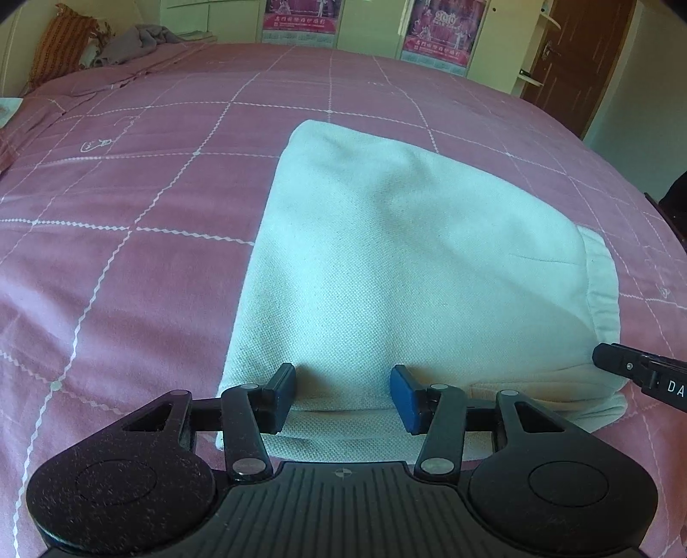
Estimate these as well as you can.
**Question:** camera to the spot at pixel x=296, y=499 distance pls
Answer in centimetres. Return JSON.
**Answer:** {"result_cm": 5.2}

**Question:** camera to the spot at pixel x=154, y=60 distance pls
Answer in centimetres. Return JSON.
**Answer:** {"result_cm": 66.2}

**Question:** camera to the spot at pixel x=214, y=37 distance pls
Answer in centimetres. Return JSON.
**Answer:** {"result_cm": 118.1}

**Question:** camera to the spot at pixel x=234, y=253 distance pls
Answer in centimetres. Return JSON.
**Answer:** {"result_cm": 24.2}

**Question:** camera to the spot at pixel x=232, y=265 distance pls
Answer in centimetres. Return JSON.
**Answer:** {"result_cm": 23.4}

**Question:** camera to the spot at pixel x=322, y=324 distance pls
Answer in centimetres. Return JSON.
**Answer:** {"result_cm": 16.8}

